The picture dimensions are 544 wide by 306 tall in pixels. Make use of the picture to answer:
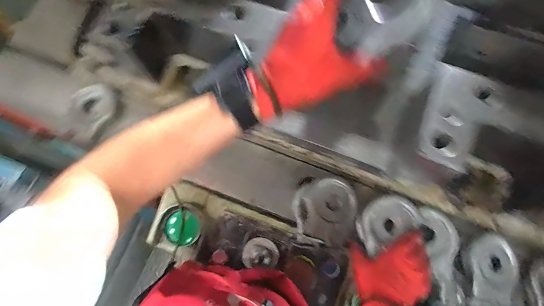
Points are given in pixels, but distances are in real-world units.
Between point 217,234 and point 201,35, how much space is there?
0.36 m

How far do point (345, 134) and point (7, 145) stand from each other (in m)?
1.09

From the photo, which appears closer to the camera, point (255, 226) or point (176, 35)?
point (176, 35)

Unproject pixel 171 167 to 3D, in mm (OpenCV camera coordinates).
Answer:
(-102, 15, 309)

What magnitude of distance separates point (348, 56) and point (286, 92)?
0.07 m

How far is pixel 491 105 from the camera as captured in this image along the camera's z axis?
0.38 m

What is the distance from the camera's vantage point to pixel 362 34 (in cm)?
30.2

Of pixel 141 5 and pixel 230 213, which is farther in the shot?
pixel 230 213

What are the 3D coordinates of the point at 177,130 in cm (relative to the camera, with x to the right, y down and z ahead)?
(-9.0, -2.2, 29.1)

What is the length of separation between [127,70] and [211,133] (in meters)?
0.38

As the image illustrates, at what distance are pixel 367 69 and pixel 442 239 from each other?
381 millimetres

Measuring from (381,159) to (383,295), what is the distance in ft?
0.64

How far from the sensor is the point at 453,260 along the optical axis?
1.677 feet

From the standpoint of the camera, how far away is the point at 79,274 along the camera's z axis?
0.23 metres

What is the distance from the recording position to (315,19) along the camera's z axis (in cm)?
28.1

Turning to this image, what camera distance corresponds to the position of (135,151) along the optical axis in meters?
0.29

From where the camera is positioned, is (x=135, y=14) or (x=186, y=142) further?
(x=135, y=14)

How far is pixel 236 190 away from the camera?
2.052 feet

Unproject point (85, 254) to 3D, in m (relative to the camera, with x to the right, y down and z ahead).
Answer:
(-0.147, 0.080, 0.239)

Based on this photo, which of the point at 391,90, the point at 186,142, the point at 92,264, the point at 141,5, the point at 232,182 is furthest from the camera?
the point at 232,182

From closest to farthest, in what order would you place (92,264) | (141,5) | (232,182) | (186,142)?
(92,264)
(186,142)
(141,5)
(232,182)

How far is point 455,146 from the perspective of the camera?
367 millimetres

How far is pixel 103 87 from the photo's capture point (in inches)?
23.79
